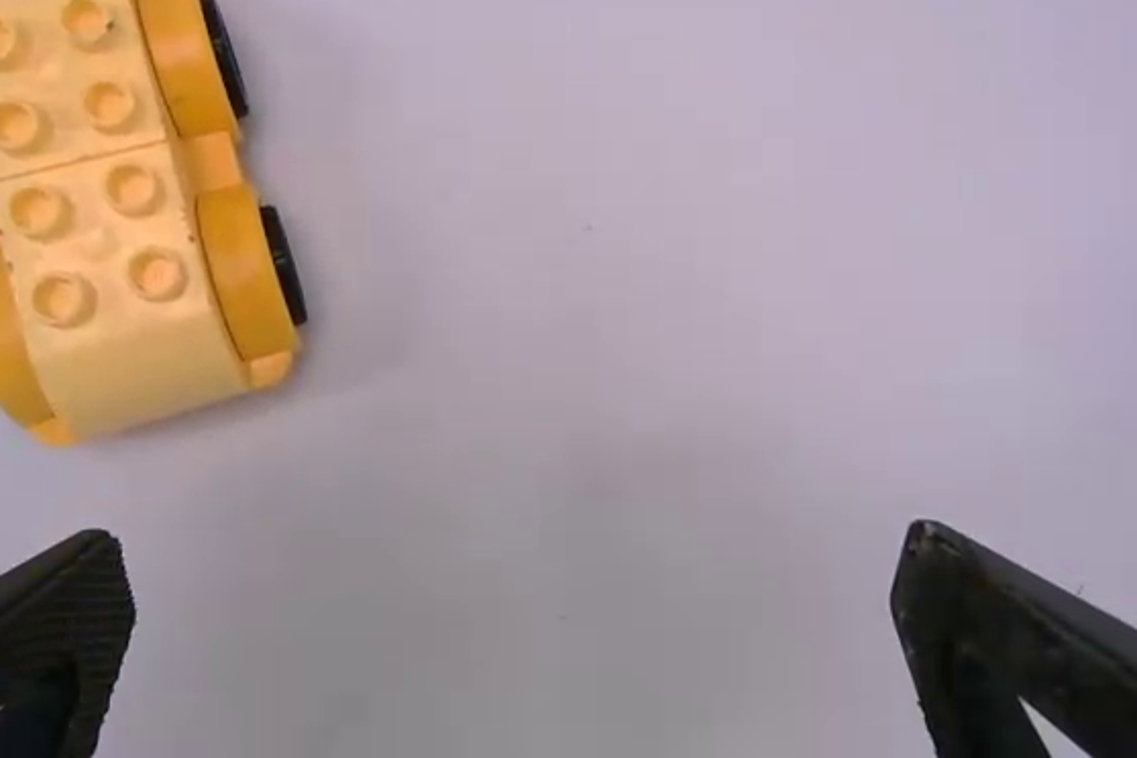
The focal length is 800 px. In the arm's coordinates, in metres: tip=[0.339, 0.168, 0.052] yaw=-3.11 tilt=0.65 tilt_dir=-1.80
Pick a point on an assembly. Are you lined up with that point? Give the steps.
Assembly: at (104, 188)
Going straight down, the gripper lands at: (435, 497)
Gap right in the picture ≈ -0.061 m
Gap up in the picture ≈ 0.057 m
Picture right, in the arm's axes = (cos(yaw), sin(yaw)) = (cos(-3.11), sin(-3.11)) = (-1.000, -0.032)
Picture up, in the arm's axes = (-sin(yaw), cos(yaw)) = (0.032, -1.000)
Move = gap right · picture right + gap up · picture up = -0.061 · (-1.000, -0.032) + 0.057 · (0.032, -1.000) = (0.063, -0.055) m
Goal = tip + move = (0.339, 0.168) + (0.063, -0.055) = (0.402, 0.113) m
Distance to move = √(0.063² + (-0.055)²) = 0.084 m
Lined up (within 0.02 m)? 0.084 ≥ 0.02, so no
